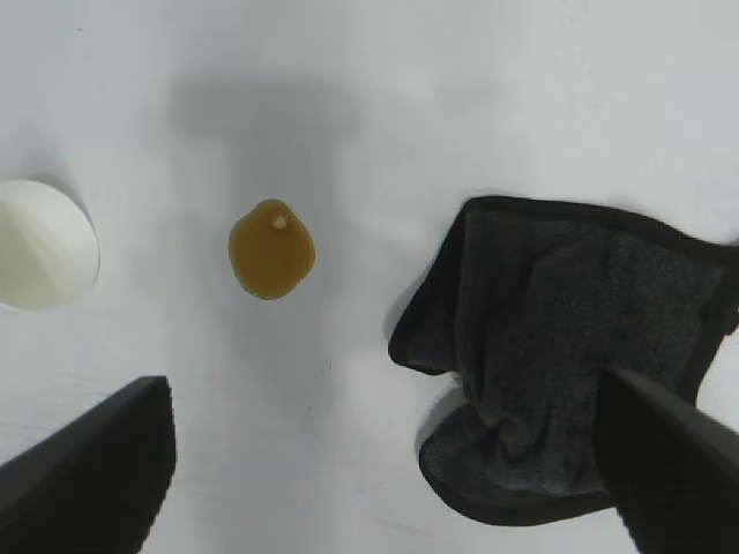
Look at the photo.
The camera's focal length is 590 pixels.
Find the depth of the stain at [271, 247].
27.5cm

Work out how far the cup at [40, 245] is from the camera's viewpoint.
32.0cm

How far is the black rag at [566, 347] from me, looking through this camera?
21.5cm

Measure the black rag at [566, 347] to the stain at [271, 247], straight line.
13.7cm

Depth reading at pixel [530, 362]?
20.7cm

which one is more distant pixel [624, 231] or pixel [336, 82]
pixel [336, 82]

Which is at a greater distance from the camera, pixel [163, 369] or pixel [549, 254]?
pixel [163, 369]

Please estimate how far pixel [530, 362] lies from pixel [163, 369].
18.4cm

